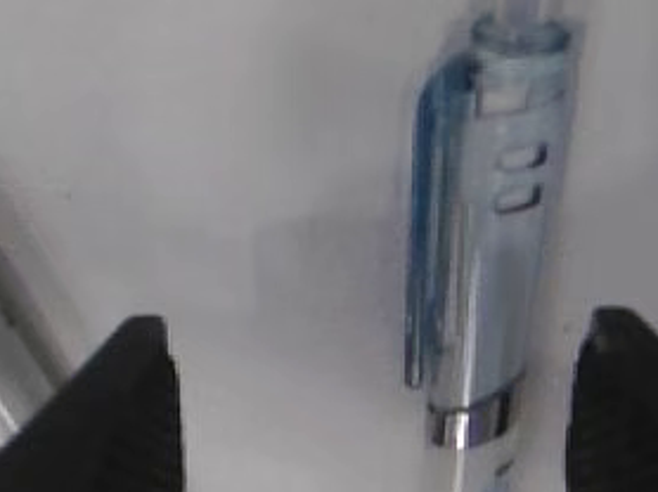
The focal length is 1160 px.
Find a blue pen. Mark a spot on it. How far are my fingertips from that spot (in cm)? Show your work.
Where the fingertips would meet: at (368, 346), depth ~ 12.1 cm
Blue pen: at (472, 360), depth ~ 13.6 cm
Forward = object depth - fingertip depth = 13.6 - 12.1 = 1.5 cm
Right of the fingertips ~ 1.2 cm
Down from the fingertips ~ 0.5 cm
Total distance = sqrt(forward**2 + right**2 + down**2) = sqrt(1.5**2 + 1.2**2 + 0.5**2) = 2.0 cm
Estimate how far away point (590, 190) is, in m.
0.135
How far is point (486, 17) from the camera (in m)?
0.123
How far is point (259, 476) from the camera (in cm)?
15.6
